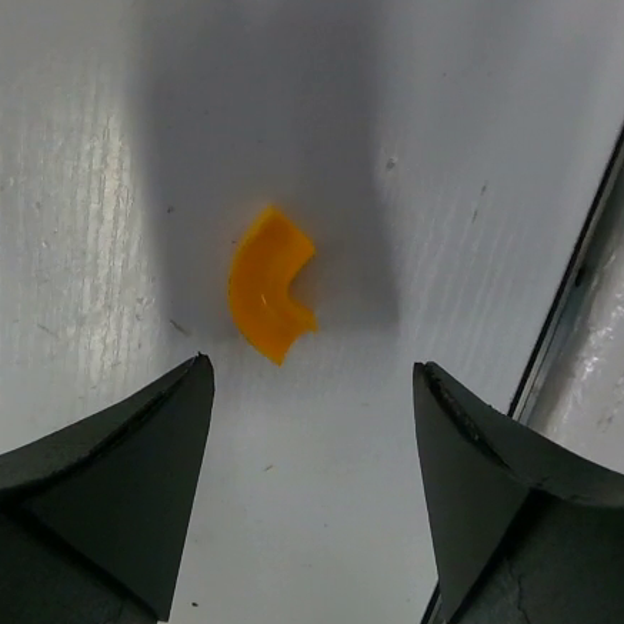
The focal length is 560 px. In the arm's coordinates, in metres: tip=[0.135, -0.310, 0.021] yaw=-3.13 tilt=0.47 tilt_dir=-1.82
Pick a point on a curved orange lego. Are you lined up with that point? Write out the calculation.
Curved orange lego: pixel (270, 283)
Where the gripper would land: (306, 338)
Error right in the image ≈ -0.010 m
Error up in the image ≈ 0.019 m
Image right, in the arm's axes = (cos(yaw), sin(yaw)) = (cos(-3.13), sin(-3.13)) = (-1.000, -0.012)
Image up, in the arm's axes = (-sin(yaw), cos(yaw)) = (0.012, -1.000)
Move = error right × image right + error up × image up = -0.010 × (-1.000, -0.012) + 0.019 × (0.012, -1.000) = (0.010, -0.019) m
Goal = tip + move = (0.135, -0.310) + (0.010, -0.019) = (0.145, -0.329) m
Distance to move = √(0.010² + (-0.019)²) = 0.021 m
Lined up (within 0.02 m)? 0.021 ≥ 0.02, so no
